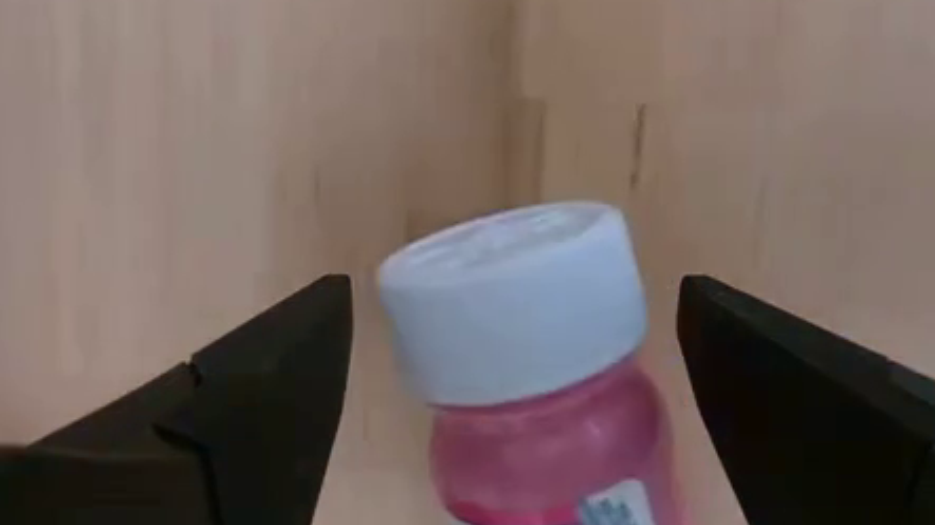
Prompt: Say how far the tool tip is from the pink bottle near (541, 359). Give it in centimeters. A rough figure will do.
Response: 2

